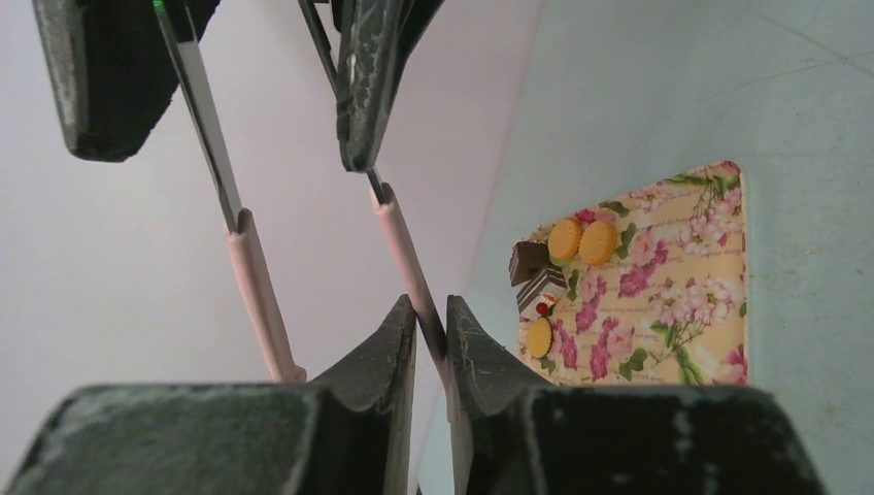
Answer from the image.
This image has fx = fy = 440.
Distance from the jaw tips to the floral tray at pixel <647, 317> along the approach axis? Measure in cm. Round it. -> 12 centimeters.
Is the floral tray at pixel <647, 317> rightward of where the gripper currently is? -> Yes.
